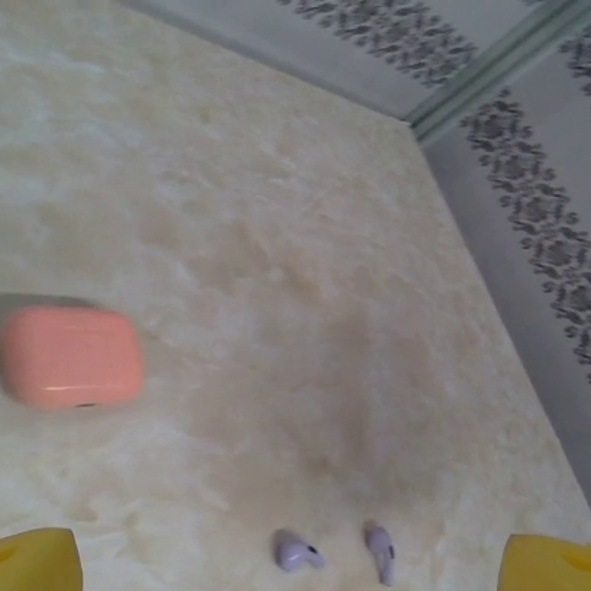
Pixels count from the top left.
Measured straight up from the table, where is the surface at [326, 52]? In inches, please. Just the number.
0.6
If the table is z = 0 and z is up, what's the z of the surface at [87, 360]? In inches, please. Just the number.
0.8
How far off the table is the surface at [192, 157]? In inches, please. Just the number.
0.0
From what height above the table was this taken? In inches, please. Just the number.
9.0
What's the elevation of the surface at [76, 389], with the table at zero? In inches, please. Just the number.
0.7
